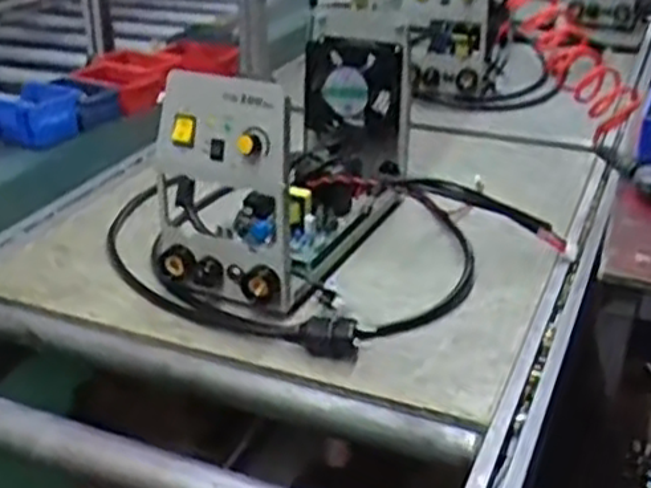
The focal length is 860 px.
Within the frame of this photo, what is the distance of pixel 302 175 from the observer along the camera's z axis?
102.9cm

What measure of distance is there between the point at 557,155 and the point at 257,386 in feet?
2.179

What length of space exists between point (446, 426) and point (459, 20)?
875 mm

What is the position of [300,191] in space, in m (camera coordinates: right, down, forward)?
(-0.029, -0.060, 0.986)

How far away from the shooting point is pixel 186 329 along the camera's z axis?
0.870 m

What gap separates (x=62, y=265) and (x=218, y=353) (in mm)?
267

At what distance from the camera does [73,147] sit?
136.8 cm

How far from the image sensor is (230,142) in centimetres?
81.8

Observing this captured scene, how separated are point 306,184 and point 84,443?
0.399 m

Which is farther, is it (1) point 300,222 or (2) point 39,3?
(2) point 39,3

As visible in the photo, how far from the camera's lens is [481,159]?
1403 millimetres

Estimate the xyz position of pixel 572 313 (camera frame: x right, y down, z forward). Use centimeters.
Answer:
(26.6, 7.5, 94.5)

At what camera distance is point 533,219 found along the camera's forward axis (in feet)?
3.373

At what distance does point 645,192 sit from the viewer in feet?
3.571

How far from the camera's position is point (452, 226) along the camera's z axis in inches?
42.24

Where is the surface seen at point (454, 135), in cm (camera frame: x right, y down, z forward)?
(20.8, -17.5, 141.3)

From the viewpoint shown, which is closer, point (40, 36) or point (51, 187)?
point (51, 187)

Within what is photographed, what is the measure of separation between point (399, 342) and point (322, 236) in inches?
7.15

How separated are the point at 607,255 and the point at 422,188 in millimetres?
220

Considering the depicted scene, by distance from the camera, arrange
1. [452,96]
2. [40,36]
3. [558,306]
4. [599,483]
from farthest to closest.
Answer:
[40,36] > [452,96] > [599,483] > [558,306]

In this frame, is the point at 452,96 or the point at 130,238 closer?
the point at 130,238

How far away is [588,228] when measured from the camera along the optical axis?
109.3 cm

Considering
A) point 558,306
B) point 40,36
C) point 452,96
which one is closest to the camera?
point 558,306
